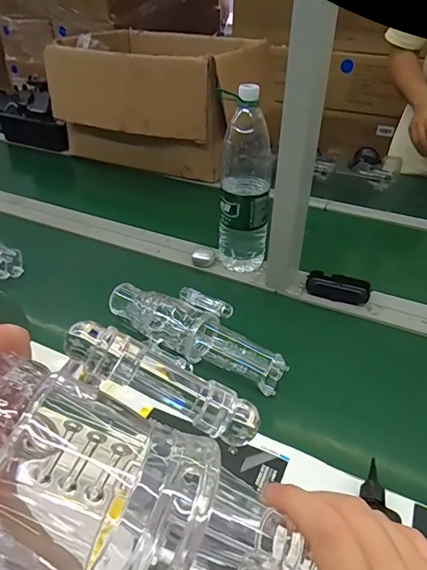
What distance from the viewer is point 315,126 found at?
2.125 ft

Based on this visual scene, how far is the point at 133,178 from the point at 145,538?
1.25 metres

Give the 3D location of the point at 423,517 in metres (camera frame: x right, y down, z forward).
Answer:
(0.223, 0.247, 0.461)

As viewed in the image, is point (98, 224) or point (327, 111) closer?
point (98, 224)

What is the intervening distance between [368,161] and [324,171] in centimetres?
17.3

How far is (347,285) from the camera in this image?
786mm

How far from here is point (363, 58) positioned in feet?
5.51

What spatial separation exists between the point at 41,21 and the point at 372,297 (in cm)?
245.9

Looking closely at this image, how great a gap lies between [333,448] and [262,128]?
77.7 centimetres

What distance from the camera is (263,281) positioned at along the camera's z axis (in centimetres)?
80.5

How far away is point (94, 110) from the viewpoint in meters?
1.19

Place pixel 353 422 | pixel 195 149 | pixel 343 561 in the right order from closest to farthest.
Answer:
pixel 343 561 → pixel 353 422 → pixel 195 149

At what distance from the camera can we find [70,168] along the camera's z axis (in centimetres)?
142.8

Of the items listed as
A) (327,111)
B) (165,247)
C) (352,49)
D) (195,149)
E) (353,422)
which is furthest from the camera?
(327,111)

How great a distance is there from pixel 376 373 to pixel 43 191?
48.43 inches

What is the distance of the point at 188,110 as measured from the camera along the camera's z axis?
3.472ft

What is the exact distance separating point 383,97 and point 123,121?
1.16 meters

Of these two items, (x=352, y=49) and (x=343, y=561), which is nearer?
(x=343, y=561)

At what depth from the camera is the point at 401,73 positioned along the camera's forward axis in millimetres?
1271

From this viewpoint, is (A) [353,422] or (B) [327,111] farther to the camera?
(B) [327,111]

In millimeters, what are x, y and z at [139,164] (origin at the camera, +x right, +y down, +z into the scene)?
(-220, -356, 1286)

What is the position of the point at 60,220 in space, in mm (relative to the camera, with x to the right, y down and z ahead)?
(-388, -164, 1097)

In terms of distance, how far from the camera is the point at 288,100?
23.79 inches
